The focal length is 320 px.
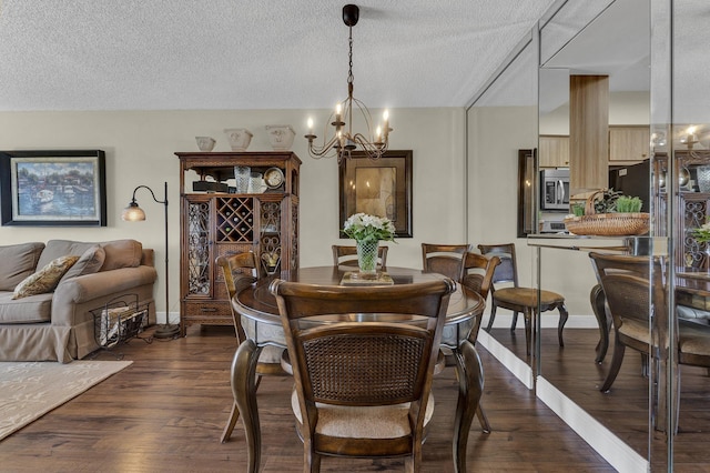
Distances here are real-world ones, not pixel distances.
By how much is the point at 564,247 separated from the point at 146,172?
3.95 meters

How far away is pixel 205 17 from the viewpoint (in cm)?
205

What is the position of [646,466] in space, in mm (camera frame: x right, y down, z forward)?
(1155, 913, 1280)

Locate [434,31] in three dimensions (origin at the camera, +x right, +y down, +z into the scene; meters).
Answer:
(0.54, -1.40, 2.21)

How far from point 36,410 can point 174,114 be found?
2.87 m

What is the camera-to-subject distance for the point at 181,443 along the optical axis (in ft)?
5.20

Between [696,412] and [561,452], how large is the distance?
570 mm

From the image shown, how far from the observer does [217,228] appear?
10.1ft

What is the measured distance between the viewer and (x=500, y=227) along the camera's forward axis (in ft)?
9.71

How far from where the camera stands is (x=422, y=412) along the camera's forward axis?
917 mm

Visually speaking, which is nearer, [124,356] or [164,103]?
[124,356]

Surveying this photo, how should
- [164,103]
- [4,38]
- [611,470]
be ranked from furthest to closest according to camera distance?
[164,103], [4,38], [611,470]

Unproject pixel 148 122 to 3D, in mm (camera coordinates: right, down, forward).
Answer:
(-2267, -1246, 3537)

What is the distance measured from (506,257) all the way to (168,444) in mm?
2682

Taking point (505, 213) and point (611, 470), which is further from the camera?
point (505, 213)

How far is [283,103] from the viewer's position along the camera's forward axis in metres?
3.41

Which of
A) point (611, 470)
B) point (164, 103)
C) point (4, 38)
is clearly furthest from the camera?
point (164, 103)

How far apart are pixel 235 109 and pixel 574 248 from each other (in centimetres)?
339

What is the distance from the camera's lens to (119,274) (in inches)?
115

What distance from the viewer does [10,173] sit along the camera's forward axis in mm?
3518

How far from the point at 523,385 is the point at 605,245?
1.16 meters

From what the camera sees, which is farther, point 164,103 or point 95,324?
point 164,103

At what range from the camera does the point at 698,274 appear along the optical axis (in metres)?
1.18
